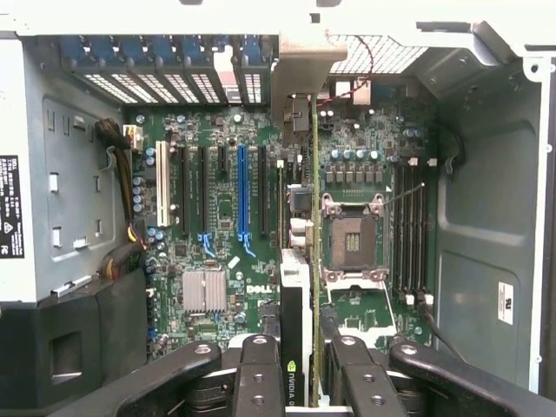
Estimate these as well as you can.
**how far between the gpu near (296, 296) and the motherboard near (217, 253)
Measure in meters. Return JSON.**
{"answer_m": 0.248}

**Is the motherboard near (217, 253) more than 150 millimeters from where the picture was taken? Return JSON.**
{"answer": true}

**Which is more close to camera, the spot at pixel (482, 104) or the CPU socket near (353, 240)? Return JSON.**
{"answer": "spot at pixel (482, 104)"}

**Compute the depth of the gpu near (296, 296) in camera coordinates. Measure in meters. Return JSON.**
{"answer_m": 0.121}

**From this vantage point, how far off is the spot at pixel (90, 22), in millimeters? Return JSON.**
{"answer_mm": 199}

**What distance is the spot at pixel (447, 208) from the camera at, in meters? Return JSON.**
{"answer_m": 0.353}

